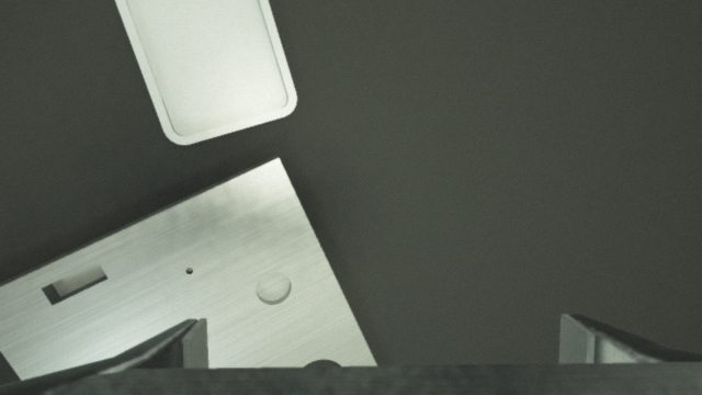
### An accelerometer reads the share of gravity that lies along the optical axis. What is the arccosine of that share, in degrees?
18

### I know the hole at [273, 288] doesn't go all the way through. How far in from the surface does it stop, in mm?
8

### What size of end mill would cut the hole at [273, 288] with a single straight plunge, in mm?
24

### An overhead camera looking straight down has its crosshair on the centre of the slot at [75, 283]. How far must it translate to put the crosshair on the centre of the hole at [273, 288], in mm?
118

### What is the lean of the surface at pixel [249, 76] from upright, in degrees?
90

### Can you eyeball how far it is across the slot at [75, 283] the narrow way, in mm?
12

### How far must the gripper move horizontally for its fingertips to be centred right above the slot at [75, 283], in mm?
133

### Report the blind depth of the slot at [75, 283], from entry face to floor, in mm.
15

